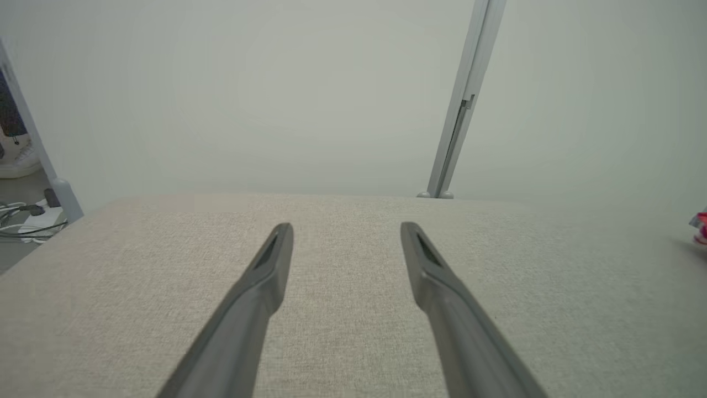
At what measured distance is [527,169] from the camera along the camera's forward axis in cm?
77.0

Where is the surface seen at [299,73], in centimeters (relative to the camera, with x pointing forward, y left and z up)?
(59.3, 12.2, 30.8)

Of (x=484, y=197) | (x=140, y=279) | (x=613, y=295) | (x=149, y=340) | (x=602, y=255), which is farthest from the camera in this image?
(x=484, y=197)

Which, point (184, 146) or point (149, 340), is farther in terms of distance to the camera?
point (184, 146)

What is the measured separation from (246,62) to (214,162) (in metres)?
0.255

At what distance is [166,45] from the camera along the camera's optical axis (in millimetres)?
541

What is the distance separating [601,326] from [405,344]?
0.617 ft

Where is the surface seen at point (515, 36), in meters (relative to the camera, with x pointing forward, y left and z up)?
(0.593, -0.364, 0.399)

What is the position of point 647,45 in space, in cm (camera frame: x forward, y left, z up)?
(60.8, -71.5, 40.8)

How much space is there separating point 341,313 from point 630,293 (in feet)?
1.032

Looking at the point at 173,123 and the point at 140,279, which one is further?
the point at 173,123

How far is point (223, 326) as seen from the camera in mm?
61

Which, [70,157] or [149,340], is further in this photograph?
[70,157]

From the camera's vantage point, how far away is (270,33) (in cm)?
55.0

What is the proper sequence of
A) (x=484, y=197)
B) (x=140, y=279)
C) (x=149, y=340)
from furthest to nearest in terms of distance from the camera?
(x=484, y=197)
(x=140, y=279)
(x=149, y=340)

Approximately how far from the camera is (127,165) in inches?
26.02

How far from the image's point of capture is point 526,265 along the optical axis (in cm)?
30.3

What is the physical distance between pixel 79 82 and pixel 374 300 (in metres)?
0.786

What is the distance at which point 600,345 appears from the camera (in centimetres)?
22.0

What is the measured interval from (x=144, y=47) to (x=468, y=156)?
31.46 inches

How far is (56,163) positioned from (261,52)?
0.606 meters

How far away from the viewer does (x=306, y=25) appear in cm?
54.9

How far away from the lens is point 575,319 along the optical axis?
0.242 meters
